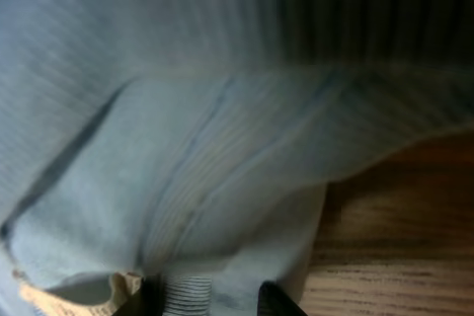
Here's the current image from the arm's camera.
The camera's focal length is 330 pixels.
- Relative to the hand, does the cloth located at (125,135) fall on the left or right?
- left
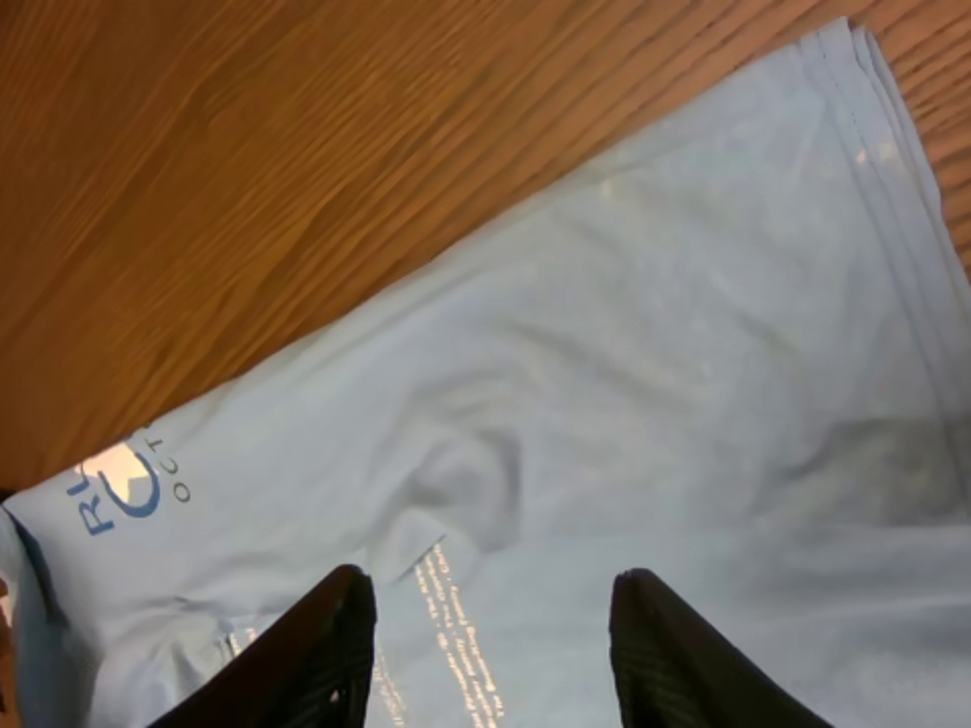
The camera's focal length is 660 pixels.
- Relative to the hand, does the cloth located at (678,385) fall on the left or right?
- right
